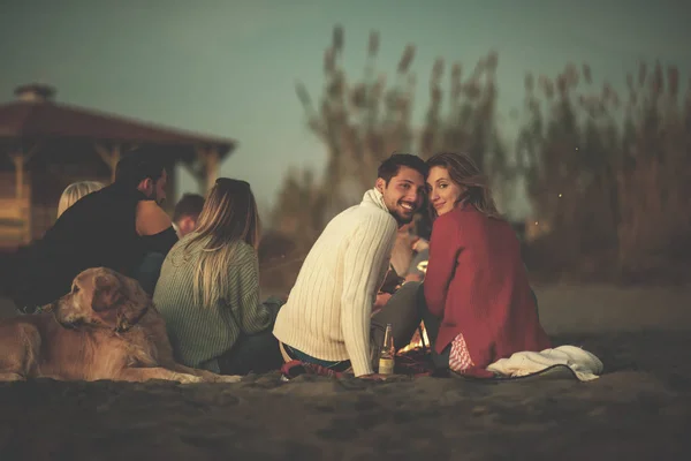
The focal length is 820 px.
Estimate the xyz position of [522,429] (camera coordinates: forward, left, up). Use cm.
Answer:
(334, -72, -81)

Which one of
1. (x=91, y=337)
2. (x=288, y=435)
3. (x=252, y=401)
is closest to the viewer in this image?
(x=288, y=435)

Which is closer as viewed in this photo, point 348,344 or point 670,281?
point 348,344

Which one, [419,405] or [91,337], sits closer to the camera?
[419,405]

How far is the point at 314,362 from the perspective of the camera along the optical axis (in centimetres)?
461

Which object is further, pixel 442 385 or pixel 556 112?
pixel 556 112

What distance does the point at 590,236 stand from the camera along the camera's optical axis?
13.0 m

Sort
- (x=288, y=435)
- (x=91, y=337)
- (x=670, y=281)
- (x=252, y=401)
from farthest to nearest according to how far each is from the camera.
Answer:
(x=670, y=281), (x=91, y=337), (x=252, y=401), (x=288, y=435)

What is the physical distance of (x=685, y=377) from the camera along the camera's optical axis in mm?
4578

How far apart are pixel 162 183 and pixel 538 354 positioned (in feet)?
9.32

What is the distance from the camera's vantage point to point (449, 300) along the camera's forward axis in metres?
4.58

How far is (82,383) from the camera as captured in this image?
441cm

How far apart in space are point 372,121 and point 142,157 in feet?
25.5

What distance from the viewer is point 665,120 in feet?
42.4

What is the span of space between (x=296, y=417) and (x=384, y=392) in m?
0.61

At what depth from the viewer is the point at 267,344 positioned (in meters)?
5.04

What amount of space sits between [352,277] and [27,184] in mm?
16985

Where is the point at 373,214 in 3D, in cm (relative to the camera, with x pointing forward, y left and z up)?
(436, -15, 8)

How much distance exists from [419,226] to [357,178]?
3.80 m

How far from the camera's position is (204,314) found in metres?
4.80

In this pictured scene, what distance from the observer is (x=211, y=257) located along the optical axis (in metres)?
4.76

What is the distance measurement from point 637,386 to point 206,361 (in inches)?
94.2

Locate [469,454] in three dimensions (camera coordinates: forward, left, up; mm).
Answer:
(3014, -453, -820)
